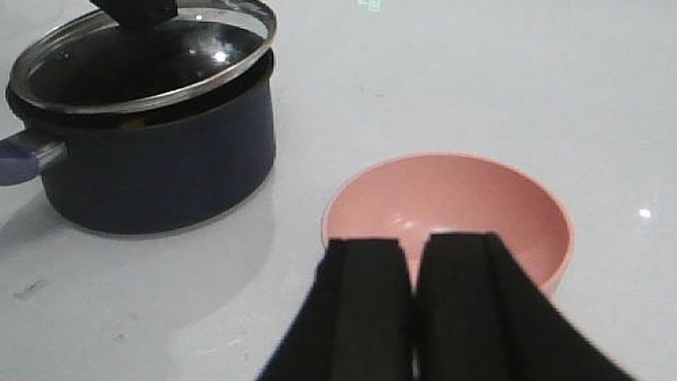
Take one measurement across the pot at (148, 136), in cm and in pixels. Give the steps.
Actual size ≈ 14.0 cm
Opposite edges: (121, 233), (123, 29)
Apparent size = √((123 - 121)² + (233 - 29)²) = 204 px
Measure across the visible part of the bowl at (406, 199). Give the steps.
Actual size ≈ 13.3 cm
Opposite edges: (326, 208), (572, 230)
Apparent size = √((572 - 326)² + (230 - 208)²) = 247 px
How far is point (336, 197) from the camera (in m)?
0.379
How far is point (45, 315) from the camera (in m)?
0.377
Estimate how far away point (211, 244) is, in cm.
42.9
